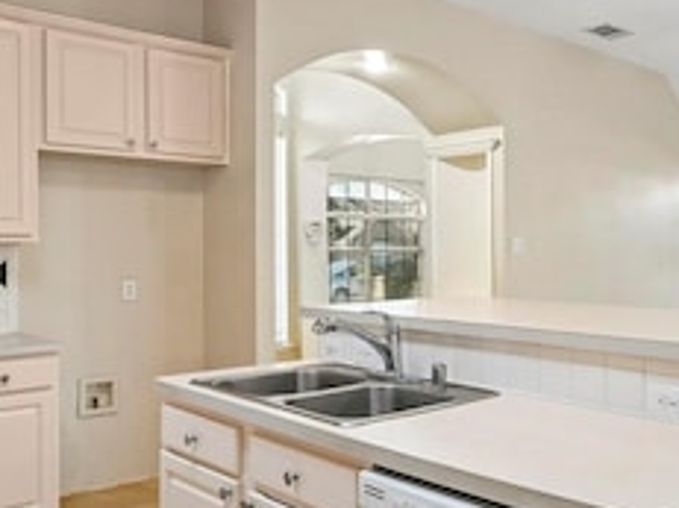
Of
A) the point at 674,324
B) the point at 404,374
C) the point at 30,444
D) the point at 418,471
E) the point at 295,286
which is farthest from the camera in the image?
the point at 295,286

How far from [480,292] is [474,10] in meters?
1.93

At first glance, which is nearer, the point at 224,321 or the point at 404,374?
the point at 404,374

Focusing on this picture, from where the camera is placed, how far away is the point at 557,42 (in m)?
5.37

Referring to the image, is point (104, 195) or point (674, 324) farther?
point (104, 195)

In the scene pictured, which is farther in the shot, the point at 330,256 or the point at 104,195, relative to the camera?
the point at 330,256

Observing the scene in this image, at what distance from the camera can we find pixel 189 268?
429 centimetres

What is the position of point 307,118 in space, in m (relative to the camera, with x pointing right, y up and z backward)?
(-0.20, 1.09, -6.12)

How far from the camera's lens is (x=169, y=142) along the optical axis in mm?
3886

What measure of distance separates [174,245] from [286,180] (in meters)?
2.13

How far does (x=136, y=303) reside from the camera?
163 inches

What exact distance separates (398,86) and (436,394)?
3.38 meters

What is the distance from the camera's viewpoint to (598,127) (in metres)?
5.71

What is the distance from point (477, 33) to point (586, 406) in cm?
355

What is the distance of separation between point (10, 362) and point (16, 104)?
3.69 ft

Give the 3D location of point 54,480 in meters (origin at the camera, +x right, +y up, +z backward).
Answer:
(-1.16, -0.96, -3.39)

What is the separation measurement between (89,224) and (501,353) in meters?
2.62

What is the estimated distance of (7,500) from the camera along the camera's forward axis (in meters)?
3.28

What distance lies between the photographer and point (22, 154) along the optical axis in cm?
354

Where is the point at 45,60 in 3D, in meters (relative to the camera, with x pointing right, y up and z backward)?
(-1.27, 0.87, -3.59)

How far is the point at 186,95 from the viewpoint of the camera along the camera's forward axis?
393 centimetres

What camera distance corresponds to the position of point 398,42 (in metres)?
4.42

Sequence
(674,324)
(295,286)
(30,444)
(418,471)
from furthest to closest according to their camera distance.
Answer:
(295,286) → (30,444) → (674,324) → (418,471)
